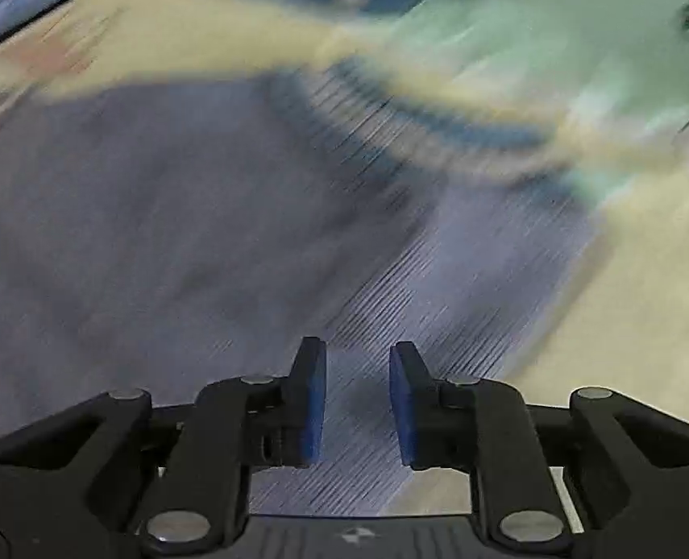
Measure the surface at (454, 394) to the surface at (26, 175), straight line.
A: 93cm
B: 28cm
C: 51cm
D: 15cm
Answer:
B
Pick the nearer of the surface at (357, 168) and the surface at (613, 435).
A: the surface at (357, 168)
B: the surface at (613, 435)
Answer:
B
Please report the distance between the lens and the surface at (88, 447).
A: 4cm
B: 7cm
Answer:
B
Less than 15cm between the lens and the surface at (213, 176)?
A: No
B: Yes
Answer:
A
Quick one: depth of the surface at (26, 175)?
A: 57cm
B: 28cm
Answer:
B
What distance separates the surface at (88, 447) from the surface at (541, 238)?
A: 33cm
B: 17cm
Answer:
B
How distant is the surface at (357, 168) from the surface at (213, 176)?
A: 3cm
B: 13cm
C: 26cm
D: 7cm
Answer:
D
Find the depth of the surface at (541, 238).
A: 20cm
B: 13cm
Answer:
A
